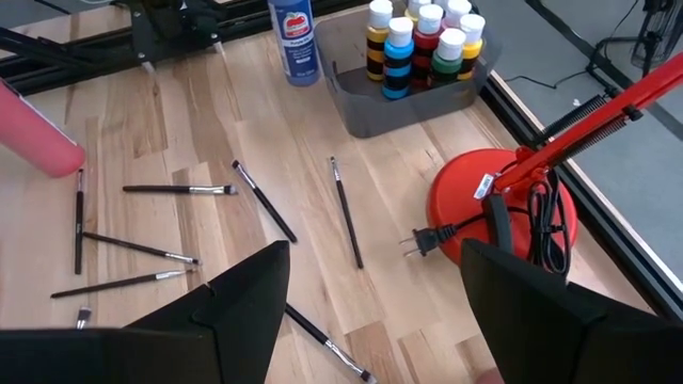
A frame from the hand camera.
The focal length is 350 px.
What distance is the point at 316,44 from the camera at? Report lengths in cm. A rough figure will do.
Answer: Approximately 44 centimetres
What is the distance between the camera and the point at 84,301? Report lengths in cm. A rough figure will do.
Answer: Approximately 34 centimetres
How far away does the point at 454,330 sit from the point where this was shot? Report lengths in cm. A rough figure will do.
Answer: Approximately 32 centimetres
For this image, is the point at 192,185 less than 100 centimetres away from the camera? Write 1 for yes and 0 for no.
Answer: 1
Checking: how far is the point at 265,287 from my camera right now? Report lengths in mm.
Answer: Approximately 81 millimetres
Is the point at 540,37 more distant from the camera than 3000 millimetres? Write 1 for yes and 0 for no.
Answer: 0
